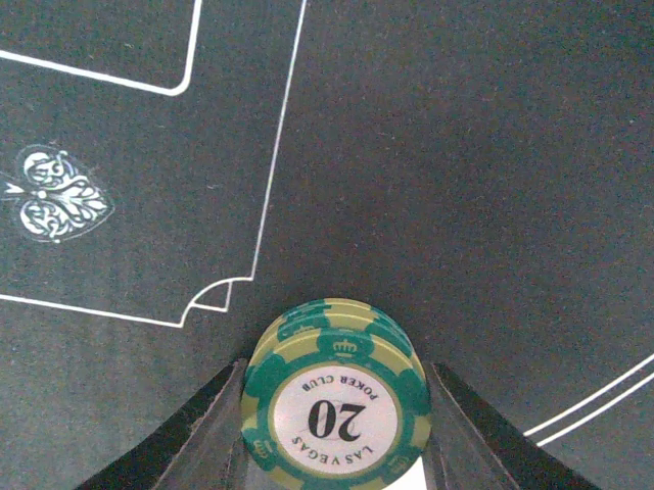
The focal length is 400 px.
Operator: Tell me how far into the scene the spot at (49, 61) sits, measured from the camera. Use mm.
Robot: 77 millimeters
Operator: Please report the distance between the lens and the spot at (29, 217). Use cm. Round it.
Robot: 8 centimeters
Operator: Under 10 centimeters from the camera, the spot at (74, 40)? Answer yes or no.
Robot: Yes
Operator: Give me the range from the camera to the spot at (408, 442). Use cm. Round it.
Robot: 8 centimeters
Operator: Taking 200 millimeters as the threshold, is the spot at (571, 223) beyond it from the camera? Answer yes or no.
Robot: No
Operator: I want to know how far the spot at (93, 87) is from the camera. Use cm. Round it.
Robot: 8 centimeters
